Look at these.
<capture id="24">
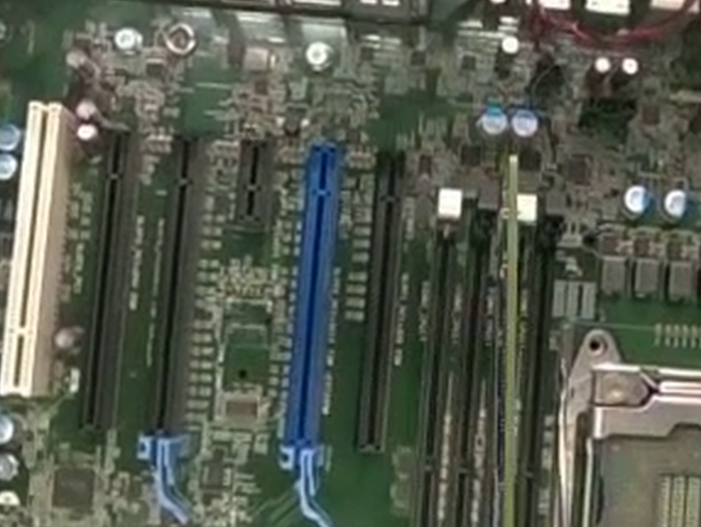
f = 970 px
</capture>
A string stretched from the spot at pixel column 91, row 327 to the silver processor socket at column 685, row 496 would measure 18.5 centimetres.
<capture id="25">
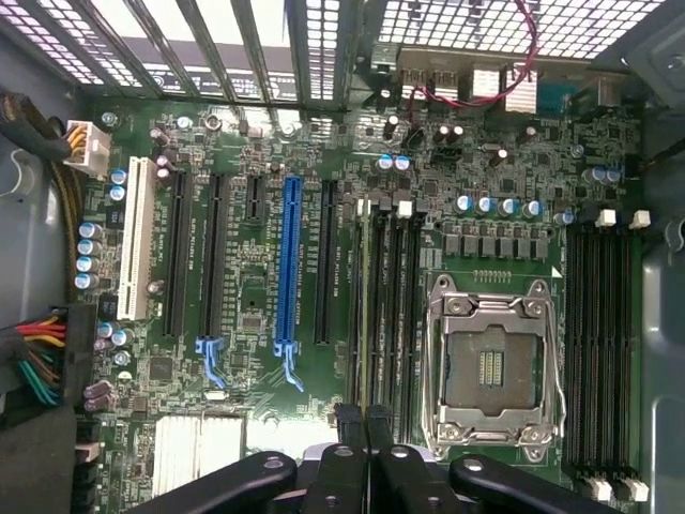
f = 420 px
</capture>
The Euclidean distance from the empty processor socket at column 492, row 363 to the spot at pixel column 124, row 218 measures 21.8 centimetres.
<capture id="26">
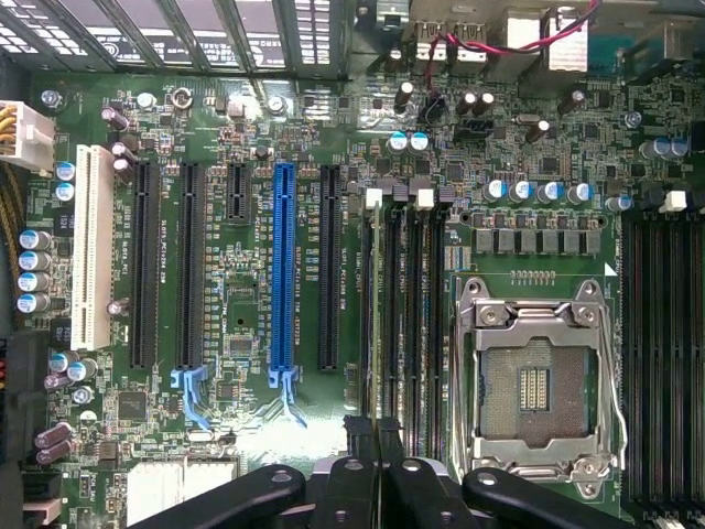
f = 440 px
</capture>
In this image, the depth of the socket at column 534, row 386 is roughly 19.9 centimetres.
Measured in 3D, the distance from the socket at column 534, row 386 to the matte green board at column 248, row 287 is 13.9 centimetres.
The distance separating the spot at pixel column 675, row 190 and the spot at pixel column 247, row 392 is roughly 22.4 centimetres.
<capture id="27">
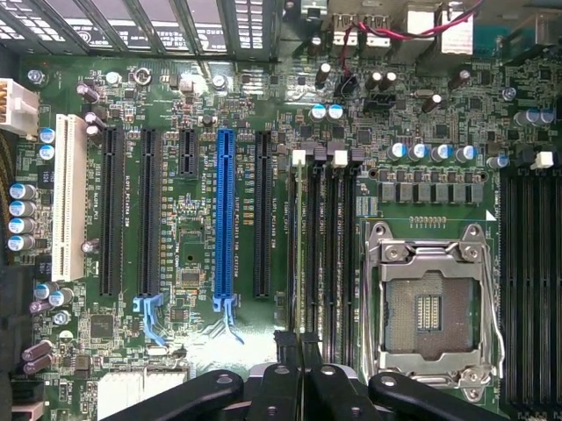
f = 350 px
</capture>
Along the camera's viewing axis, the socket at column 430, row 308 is 19.6 centimetres out.
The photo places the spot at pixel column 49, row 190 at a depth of 18.7 centimetres.
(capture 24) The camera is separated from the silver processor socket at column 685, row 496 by 28.1 centimetres.
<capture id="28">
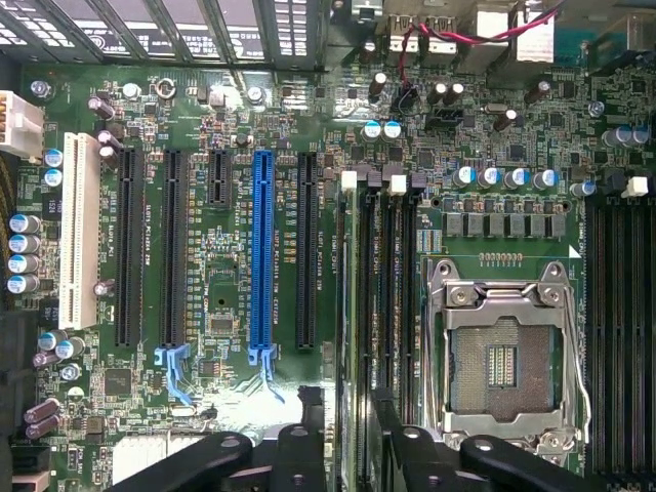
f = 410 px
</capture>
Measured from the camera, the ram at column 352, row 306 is 17.7 centimetres away.
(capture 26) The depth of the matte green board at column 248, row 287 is 19.6 centimetres.
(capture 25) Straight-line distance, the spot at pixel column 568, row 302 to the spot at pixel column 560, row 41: 13.7 centimetres.
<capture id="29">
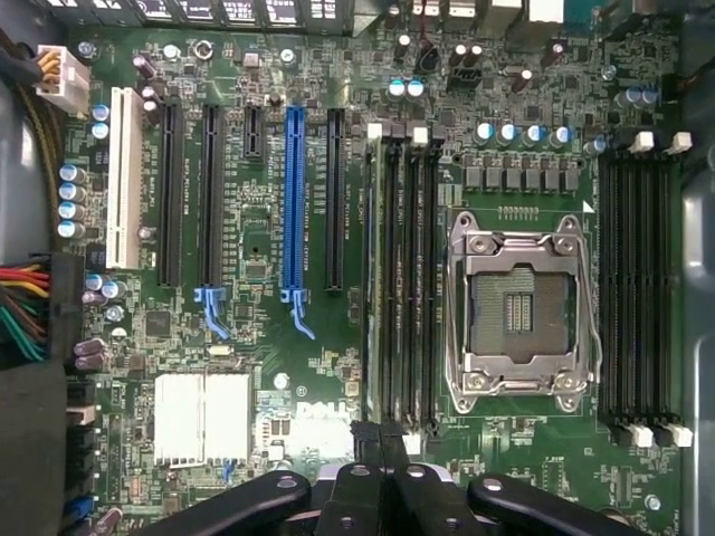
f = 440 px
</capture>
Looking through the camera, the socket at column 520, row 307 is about 22.6 centimetres away.
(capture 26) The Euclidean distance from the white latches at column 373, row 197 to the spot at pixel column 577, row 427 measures 14.2 centimetres.
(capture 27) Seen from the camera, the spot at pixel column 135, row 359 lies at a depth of 18.8 centimetres.
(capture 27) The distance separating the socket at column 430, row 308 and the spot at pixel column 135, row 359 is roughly 16.7 centimetres.
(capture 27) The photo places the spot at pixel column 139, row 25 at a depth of 16.5 centimetres.
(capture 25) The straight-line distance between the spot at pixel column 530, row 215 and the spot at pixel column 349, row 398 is 14.6 centimetres.
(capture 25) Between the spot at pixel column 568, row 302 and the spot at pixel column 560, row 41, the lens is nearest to the spot at pixel column 560, row 41.
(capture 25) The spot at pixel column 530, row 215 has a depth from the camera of 24.1 centimetres.
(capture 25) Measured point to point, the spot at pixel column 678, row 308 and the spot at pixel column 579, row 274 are 5.1 centimetres apart.
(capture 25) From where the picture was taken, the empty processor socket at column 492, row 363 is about 23.6 centimetres away.
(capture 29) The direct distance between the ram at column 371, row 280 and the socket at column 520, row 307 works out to 7.8 centimetres.
